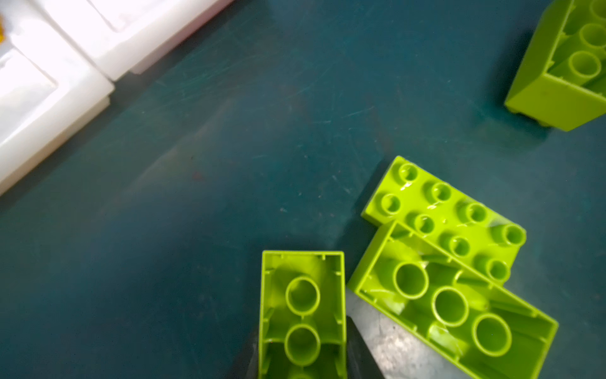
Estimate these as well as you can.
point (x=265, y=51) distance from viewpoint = 126mm
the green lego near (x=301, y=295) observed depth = 83mm
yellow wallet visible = No
